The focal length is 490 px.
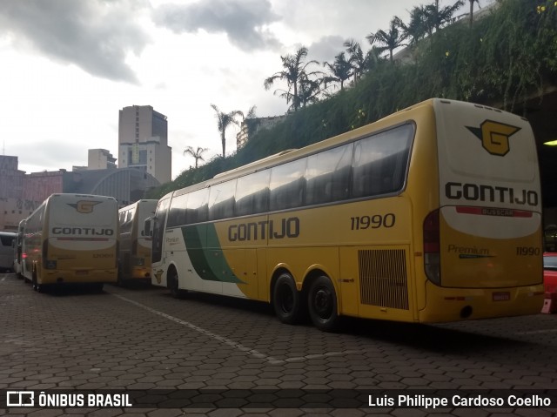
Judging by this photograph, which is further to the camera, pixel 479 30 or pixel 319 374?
pixel 479 30

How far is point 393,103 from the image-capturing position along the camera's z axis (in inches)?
560

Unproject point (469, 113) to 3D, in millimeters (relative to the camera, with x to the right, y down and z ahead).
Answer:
(2674, -1328, 6789)

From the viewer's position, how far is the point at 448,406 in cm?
423

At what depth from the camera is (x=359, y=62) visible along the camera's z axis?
156 ft

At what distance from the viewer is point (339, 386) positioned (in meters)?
4.91

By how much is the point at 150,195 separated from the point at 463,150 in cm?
4128

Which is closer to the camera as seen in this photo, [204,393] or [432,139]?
[204,393]

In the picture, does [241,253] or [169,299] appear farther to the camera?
[169,299]

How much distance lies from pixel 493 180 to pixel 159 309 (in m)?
8.32

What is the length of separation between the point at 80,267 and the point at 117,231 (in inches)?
68.2

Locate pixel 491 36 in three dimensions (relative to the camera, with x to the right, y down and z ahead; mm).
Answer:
(4895, -3944, 11156)

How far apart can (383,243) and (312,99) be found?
1398 cm

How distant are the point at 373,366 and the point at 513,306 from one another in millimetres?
2408

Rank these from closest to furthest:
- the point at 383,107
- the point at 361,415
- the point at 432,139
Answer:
1. the point at 361,415
2. the point at 432,139
3. the point at 383,107

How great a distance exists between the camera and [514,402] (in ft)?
14.1

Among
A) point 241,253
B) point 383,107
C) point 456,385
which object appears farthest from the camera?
point 383,107

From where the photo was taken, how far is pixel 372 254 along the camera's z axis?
711 centimetres

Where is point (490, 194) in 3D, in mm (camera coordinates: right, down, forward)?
(2931, -193, 6707)

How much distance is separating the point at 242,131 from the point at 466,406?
35.2 metres

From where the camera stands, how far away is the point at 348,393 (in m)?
4.64

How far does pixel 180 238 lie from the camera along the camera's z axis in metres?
14.2

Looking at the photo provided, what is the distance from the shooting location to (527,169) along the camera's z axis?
7.18 meters
